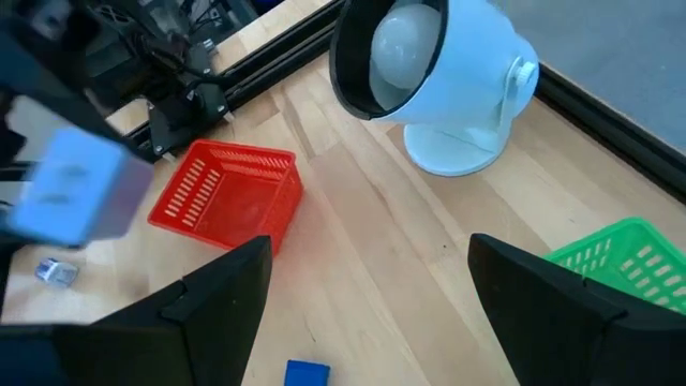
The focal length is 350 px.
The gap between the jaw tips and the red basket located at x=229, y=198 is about thirty-six centimetres.
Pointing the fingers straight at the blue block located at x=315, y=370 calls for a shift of three centimetres to the left and eighteen centimetres down.
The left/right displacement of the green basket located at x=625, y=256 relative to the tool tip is nineteen centimetres to the right.
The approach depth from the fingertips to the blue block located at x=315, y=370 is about twelve centimetres.
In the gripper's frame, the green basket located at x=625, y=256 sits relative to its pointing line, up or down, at seven centimetres down.
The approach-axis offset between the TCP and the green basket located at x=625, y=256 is twelve centimetres.
